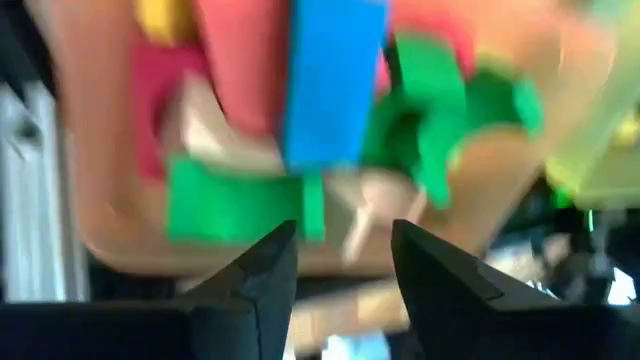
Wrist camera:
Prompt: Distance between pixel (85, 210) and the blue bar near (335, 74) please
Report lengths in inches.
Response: Just about 3.9 in.

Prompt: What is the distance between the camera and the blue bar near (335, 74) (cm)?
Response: Around 10.3 cm.

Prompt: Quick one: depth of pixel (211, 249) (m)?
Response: About 0.138 m from the camera.

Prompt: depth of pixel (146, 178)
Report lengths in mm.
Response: That's 134 mm.

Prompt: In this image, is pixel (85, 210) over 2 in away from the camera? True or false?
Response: True.

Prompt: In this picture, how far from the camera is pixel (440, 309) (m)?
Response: Roughly 0.079 m.

